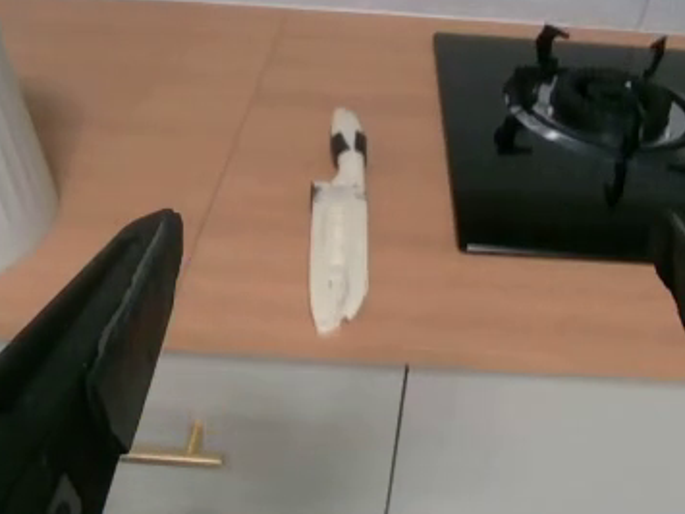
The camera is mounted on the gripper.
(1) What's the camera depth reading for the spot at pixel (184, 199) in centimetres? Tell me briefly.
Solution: Maybe 50.8 cm.
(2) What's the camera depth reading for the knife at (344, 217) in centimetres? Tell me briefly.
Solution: Maybe 47.9 cm.
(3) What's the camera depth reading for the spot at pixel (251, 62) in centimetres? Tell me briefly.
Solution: Maybe 70.5 cm.
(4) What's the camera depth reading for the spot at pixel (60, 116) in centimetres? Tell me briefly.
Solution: Maybe 59.7 cm.
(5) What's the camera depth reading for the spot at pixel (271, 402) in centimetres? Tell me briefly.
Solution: Maybe 46.4 cm.
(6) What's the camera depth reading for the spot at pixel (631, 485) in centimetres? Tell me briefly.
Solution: Maybe 55.8 cm.
